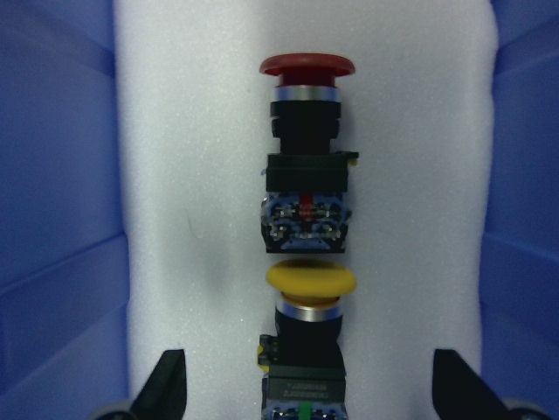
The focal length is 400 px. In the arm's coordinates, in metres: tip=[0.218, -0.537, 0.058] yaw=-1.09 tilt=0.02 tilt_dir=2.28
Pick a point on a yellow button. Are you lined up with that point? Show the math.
Yellow button: pixel (300, 277)
Where the gripper would land: (311, 342)
Gap right in the image ≈ -0.004 m
Gap up in the image ≈ 0.028 m
Image right, in the arm's axes = (cos(yaw), sin(yaw)) = (cos(-1.09), sin(-1.09)) = (0.462, -0.887)
Image up, in the arm's axes = (-sin(yaw), cos(yaw)) = (0.887, 0.462)
Move = gap right × image right + gap up × image up = -0.004 × (0.462, -0.887) + 0.028 × (0.887, 0.462) = (0.023, 0.016) m
New position = tip + move = (0.218, -0.537) + (0.023, 0.016) = (0.241, -0.521) m
Distance to move = √(0.023² + 0.016²) = 0.028 m
Lined up (within 0.02 m)? 0.028 ≥ 0.02, so no
